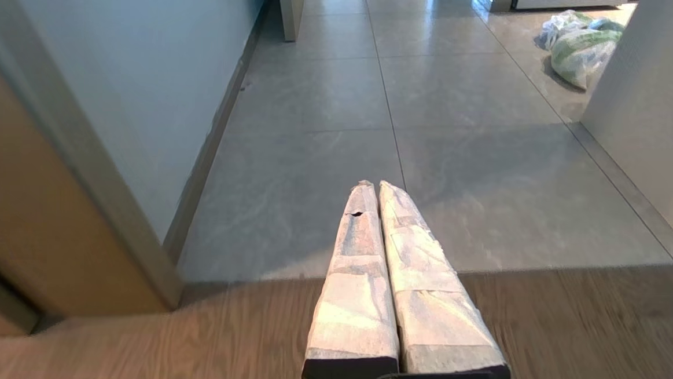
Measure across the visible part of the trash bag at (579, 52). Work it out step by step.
Real size ≈ 24.0 cm
Edge pixels: (564, 79), (594, 30)
Size in pixels = √((594 − 564)² + (79 − 30)²) = 57 px
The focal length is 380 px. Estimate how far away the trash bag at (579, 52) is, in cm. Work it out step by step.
Distance from the camera = focal length × real size / size in pixels = 380 × 24.0 / 57 = 160.0 cm
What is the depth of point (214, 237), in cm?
99.1
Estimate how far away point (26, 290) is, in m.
0.77
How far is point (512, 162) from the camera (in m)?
1.18
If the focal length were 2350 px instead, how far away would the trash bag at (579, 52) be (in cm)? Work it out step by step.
Distance from the camera = focal length × real size / size in pixels = 2350 × 24.0 / 57 = 989.5 cm
